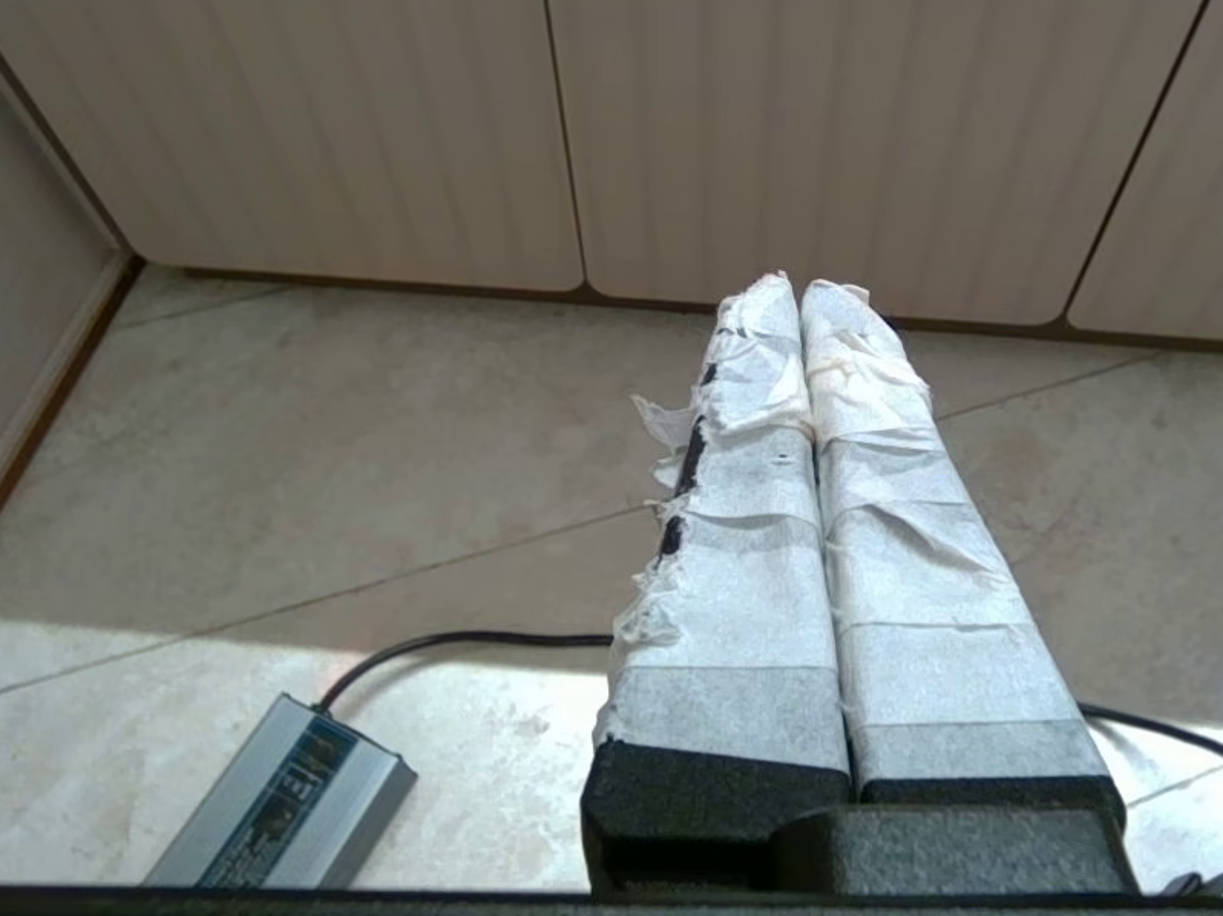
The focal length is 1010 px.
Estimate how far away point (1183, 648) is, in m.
0.775
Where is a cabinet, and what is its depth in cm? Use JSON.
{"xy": [836, 43], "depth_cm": 67.2}
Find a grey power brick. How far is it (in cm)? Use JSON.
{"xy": [284, 800], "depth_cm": 64.8}
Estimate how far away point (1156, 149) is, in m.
0.724
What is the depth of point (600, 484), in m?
0.851
